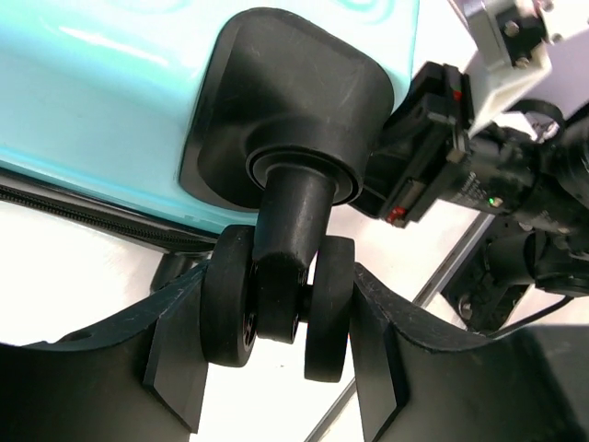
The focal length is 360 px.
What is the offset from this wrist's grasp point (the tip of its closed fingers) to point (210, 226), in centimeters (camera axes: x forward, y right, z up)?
(5.8, -4.4, 1.6)

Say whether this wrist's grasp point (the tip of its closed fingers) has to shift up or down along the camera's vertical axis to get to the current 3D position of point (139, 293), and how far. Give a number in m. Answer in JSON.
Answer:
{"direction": "down", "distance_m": 0.041}

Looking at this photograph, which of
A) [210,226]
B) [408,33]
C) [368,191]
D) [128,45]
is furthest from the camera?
[368,191]

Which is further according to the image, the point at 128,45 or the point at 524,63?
the point at 524,63

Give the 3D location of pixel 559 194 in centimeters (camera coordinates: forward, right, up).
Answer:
(23.5, 17.3, 2.1)

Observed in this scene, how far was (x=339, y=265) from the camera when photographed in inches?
4.72

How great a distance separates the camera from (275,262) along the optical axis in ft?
0.370

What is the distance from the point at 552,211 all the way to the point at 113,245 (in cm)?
33.5

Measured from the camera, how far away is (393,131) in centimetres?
23.0

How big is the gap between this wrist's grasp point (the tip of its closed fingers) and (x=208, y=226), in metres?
0.076

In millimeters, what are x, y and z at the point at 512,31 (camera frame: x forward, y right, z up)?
(168, 102, 92)

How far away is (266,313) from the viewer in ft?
0.402

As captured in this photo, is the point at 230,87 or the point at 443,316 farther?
the point at 443,316

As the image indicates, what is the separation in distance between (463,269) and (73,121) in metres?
0.447

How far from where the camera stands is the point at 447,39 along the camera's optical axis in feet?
1.679

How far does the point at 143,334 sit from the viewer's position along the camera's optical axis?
0.243 feet

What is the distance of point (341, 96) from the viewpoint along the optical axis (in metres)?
0.123

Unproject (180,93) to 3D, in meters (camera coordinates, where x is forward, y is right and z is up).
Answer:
(0.116, -0.038, 0.043)

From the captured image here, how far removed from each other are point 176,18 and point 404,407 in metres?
0.123

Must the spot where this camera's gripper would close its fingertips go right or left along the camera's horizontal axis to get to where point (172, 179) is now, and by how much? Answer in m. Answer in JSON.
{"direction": "left", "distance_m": 0.048}

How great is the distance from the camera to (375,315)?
0.292ft

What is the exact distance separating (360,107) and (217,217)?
0.333ft

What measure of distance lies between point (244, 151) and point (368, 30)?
2.54 inches

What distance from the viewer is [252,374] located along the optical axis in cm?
33.6

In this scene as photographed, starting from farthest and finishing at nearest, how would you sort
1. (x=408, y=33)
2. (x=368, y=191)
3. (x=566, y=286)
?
(x=566, y=286) → (x=368, y=191) → (x=408, y=33)

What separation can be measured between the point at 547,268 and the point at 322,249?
357 millimetres

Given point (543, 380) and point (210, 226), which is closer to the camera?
point (543, 380)
